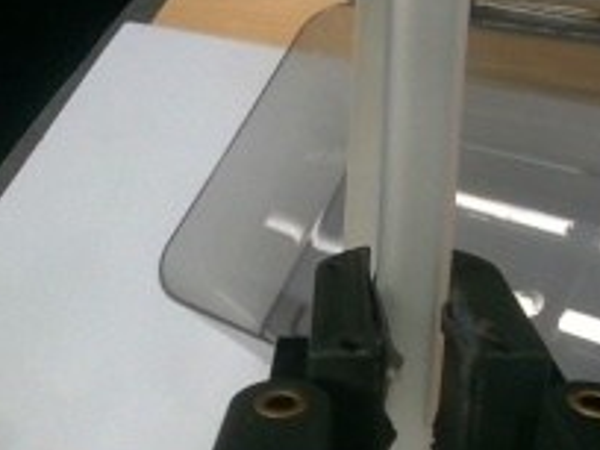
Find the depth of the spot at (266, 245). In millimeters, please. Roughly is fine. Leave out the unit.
351
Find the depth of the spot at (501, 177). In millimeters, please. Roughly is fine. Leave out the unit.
354
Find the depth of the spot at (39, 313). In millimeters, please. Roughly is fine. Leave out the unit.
437
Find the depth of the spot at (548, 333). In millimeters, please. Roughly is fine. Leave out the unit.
303
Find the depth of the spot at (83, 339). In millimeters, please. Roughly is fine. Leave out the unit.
411
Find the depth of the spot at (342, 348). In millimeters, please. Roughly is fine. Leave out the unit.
77
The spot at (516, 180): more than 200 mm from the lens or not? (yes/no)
yes
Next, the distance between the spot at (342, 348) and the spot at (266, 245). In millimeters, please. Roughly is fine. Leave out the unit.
275
